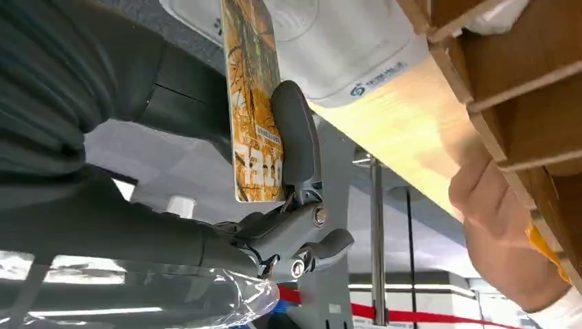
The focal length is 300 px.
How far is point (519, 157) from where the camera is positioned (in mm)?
99

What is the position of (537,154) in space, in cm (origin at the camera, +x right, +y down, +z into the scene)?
(8.0, -0.4, 9.6)

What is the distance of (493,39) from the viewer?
3.93 inches

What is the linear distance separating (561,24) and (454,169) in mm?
252

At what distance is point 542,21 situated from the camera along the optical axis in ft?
0.292

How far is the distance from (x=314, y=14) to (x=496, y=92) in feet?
0.295

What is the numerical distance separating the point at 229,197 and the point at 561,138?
104.22 inches

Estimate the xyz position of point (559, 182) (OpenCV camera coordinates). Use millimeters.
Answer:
(137, 8, 151)

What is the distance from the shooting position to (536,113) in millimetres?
104

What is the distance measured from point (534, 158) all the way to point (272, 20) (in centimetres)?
12.1

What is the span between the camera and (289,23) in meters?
0.146

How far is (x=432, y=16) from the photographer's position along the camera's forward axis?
8.5cm

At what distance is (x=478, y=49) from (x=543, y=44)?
0.066 ft

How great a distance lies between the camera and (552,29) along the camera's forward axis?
0.085 meters

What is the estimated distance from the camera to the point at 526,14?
0.095 m

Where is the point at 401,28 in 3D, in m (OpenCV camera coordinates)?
(0.056, -0.070, 0.150)

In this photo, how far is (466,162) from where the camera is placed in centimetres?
29.5
